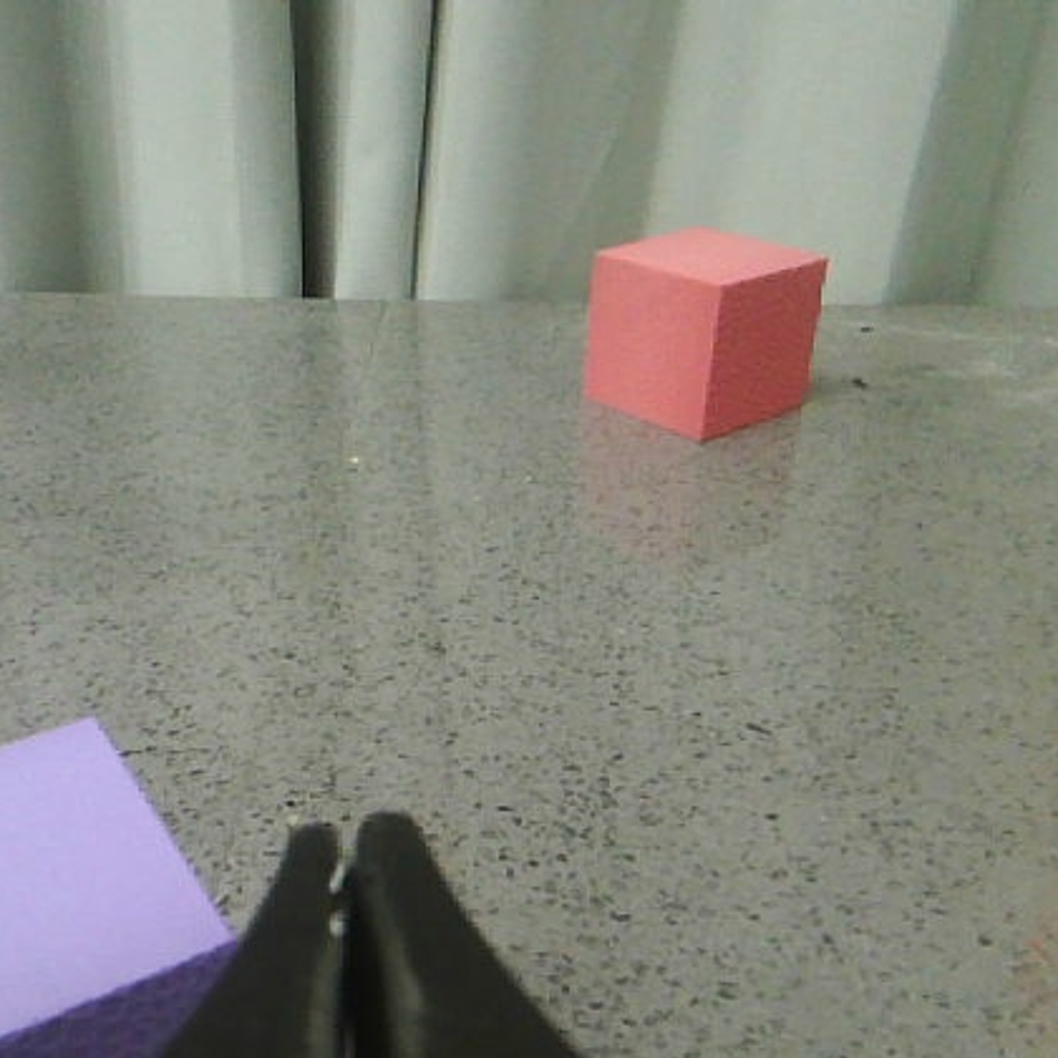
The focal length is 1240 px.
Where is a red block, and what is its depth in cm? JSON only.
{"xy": [701, 316], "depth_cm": 44.6}
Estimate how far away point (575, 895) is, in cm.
25.7
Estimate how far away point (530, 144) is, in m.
0.593
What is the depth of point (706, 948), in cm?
24.4
